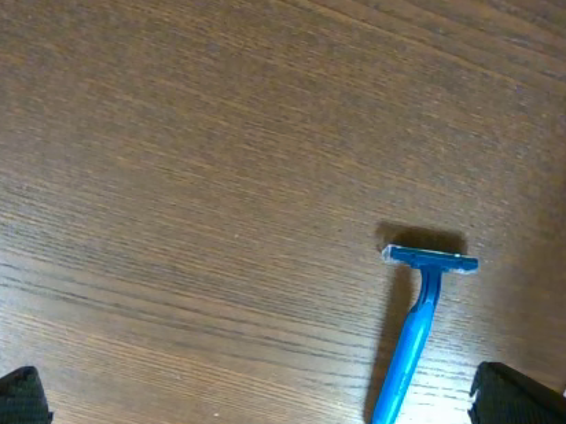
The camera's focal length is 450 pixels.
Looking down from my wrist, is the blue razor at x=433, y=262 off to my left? no
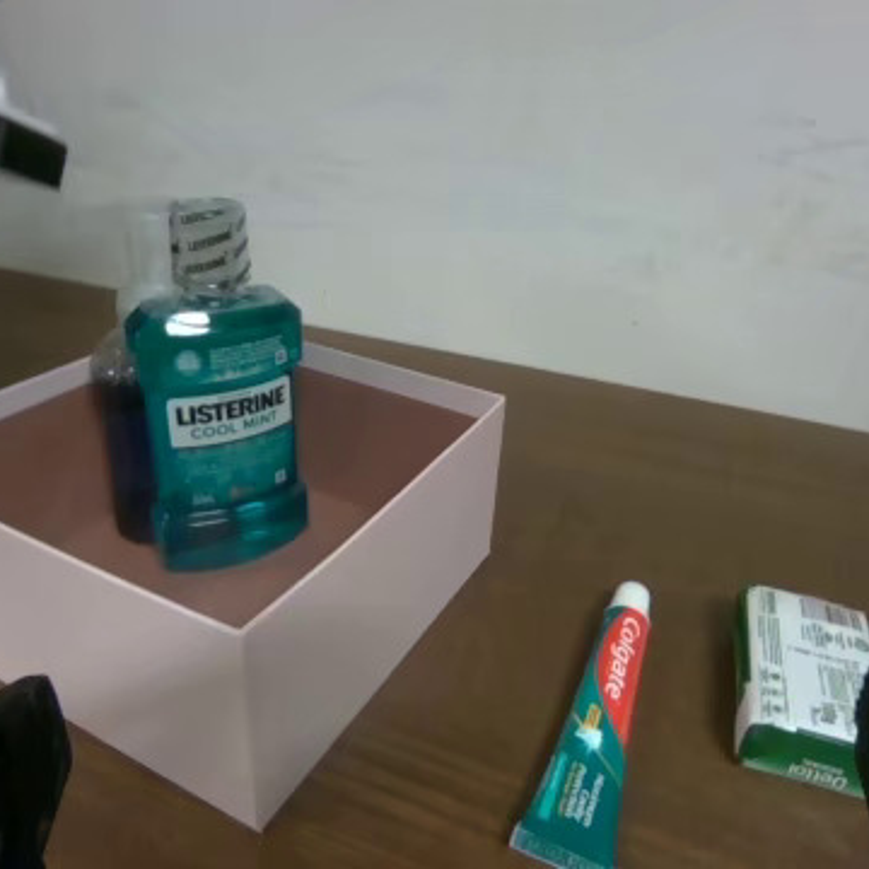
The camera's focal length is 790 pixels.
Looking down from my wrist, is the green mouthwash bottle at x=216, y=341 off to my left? yes
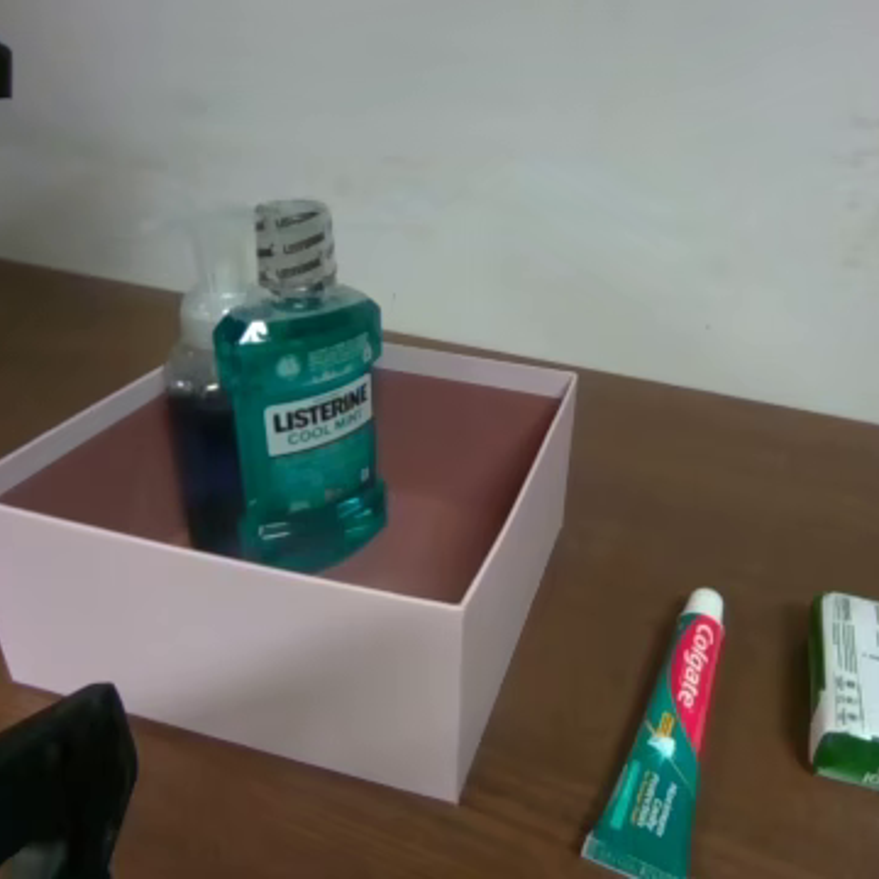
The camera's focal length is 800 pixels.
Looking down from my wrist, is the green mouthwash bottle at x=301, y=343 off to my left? yes
